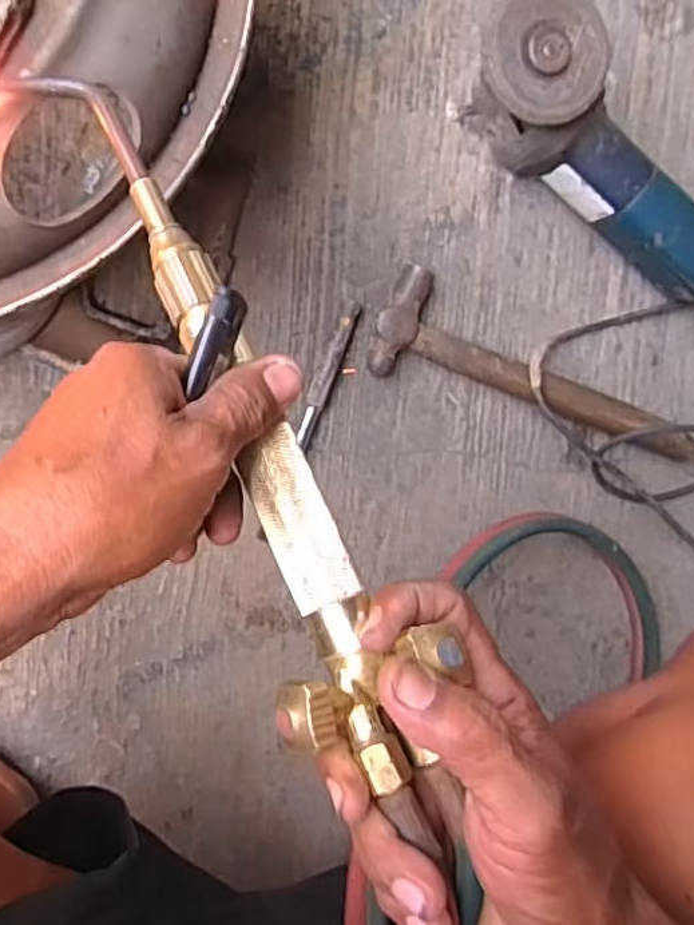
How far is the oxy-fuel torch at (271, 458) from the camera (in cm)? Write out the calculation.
Opposite edges: (69, 77), (390, 793)
Real size ≈ 30.7 cm
Apparent size = sqrt((390 - 69)^2 + (793 - 77)^2) = 785 px
Focal length ≈ 760 px
Distance = focal length * real size / apparent size = 760 * 30.7 / 785 = 29.7 cm
